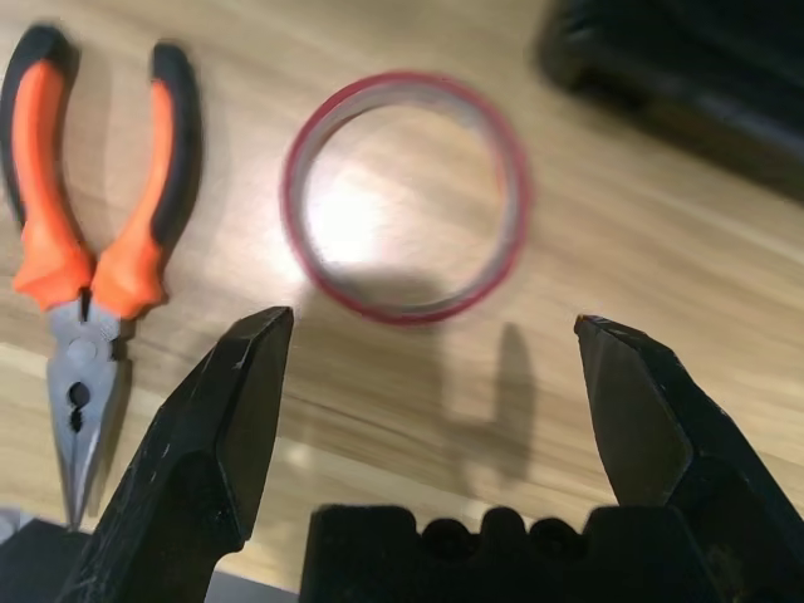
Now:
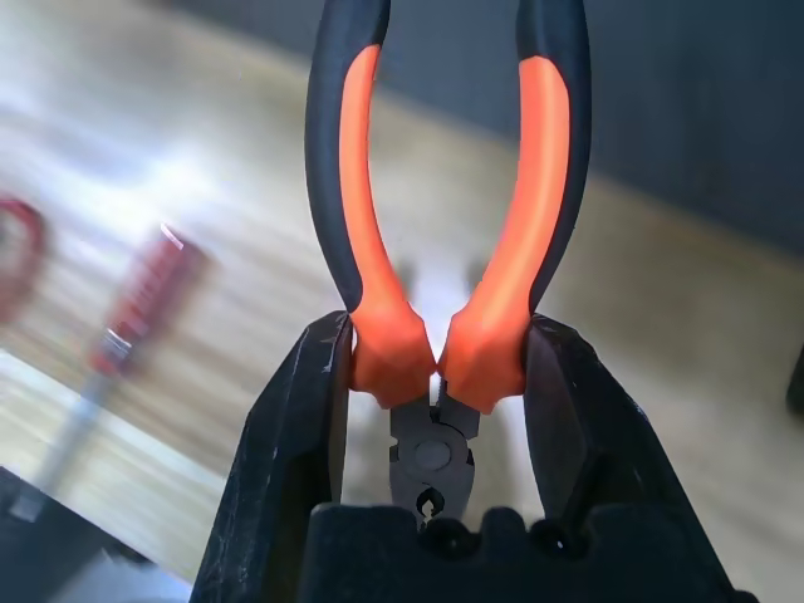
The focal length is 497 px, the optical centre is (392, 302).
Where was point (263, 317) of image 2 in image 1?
out of view
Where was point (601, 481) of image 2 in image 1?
on the gripper
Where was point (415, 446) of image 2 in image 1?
moved
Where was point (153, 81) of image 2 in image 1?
out of view
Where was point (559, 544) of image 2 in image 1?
on the gripper
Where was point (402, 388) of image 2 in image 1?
moved
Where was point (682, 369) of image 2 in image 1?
[391, 17]
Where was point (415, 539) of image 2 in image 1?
on the gripper
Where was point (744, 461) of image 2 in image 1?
[465, 134]
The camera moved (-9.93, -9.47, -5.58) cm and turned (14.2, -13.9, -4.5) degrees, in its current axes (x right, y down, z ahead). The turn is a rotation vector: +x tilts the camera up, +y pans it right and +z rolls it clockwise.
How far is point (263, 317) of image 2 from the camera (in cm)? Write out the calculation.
Same point in image 1: out of view, so can't triangulate
Depth ≈ 29.5 cm
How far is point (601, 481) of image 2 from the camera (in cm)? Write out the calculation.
Same point in image 1: it moves with the camera, so can't triangulate
Depth ≈ 8.2 cm
